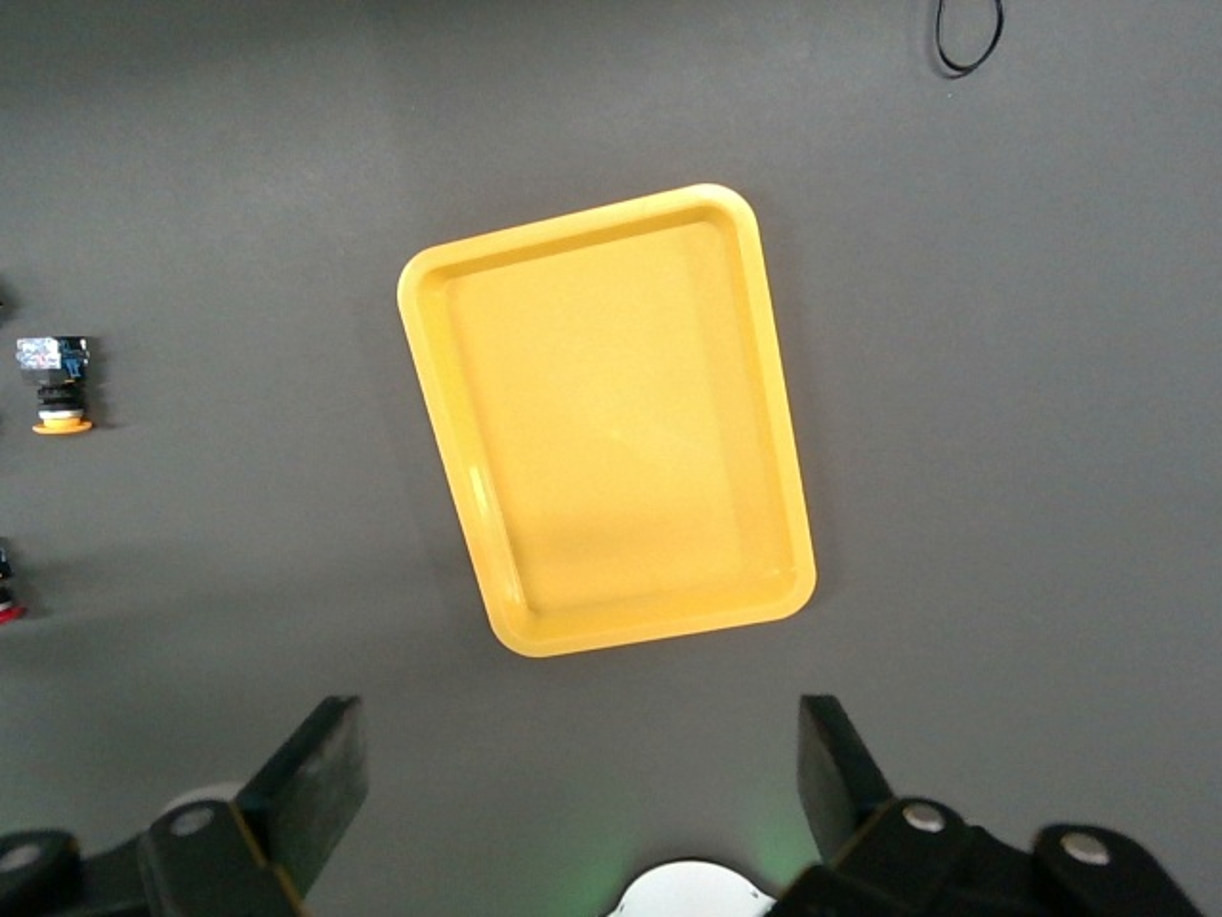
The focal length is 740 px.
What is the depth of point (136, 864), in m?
0.10
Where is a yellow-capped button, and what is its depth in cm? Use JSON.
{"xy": [52, 383], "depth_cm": 59.1}
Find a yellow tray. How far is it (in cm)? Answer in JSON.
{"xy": [449, 289], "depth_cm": 56.4}
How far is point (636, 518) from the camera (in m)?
0.60
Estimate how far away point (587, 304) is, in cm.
55.9
